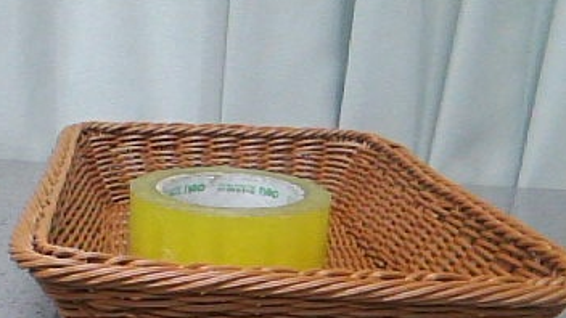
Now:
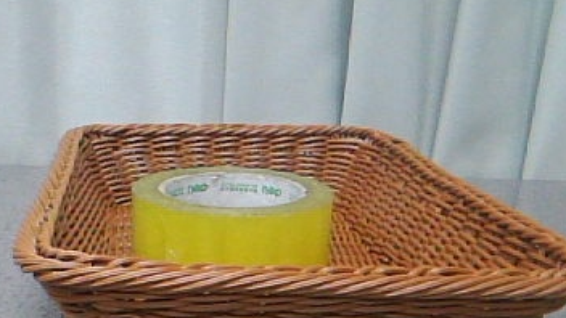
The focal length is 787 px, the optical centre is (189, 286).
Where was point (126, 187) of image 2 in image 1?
[123, 185]
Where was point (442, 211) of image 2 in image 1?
[439, 216]
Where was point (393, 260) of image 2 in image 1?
[388, 265]
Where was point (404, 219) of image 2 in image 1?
[400, 223]
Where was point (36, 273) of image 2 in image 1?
[31, 270]
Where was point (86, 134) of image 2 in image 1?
[83, 131]
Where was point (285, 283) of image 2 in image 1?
[281, 285]
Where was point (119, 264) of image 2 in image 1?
[116, 262]
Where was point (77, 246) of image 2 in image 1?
[74, 243]
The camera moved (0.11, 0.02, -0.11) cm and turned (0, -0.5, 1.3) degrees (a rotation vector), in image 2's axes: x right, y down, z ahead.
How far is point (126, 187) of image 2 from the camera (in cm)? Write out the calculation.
Match in image 1: (123, 185)
Lens distortion: small
Without the rotation = (123, 185) rotated by (0, 0.5, -1.3) degrees = (128, 187)
Disparity in x = 128 − 126 = 2 px, too small to triangulate
Depth ≈ 60.0 cm
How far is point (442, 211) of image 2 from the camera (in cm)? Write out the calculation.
Match in image 1: (439, 216)
Lens distortion: small
Without the rotation = (439, 216) rotated by (0, 0.5, -1.3) degrees = (445, 210)
Disparity in x = 445 − 442 = 3 px, too small to triangulate
Depth ≈ 45.3 cm
